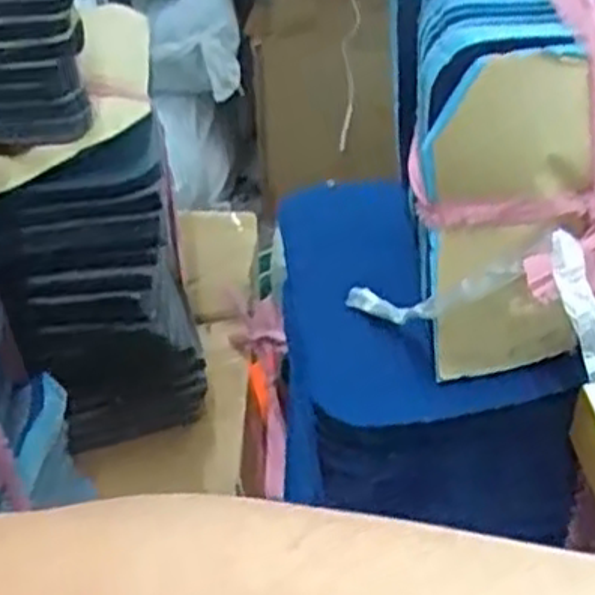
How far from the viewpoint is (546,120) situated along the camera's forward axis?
0.400 meters

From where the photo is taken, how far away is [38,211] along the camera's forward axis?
1.995 ft

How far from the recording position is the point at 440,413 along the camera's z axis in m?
0.453

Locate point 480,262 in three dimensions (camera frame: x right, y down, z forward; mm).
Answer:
(84, -16, 420)

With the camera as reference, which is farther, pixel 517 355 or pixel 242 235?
pixel 242 235

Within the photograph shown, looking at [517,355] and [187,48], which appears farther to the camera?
[187,48]

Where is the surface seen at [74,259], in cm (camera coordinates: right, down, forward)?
(-14.7, -2.5, 63.0)

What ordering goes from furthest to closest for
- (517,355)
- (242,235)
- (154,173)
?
(242,235), (154,173), (517,355)

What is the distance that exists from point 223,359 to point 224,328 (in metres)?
0.040

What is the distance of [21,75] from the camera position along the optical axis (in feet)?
2.018

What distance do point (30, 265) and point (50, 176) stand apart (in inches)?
2.55

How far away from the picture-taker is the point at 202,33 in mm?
1521

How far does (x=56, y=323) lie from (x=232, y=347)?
0.241 m

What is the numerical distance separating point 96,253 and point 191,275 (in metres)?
0.340

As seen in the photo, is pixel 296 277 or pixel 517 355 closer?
pixel 517 355

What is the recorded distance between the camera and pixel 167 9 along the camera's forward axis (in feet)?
4.617

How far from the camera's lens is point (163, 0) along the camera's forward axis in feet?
4.540

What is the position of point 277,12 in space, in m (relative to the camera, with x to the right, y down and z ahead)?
(-0.032, -0.462, 1.514)

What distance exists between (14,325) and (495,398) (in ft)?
1.149

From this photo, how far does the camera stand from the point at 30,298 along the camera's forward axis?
63.8 centimetres

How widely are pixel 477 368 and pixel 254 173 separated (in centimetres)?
156.7

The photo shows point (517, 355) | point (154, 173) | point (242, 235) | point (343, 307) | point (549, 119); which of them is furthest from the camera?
point (242, 235)

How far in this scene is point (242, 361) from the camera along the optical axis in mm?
850
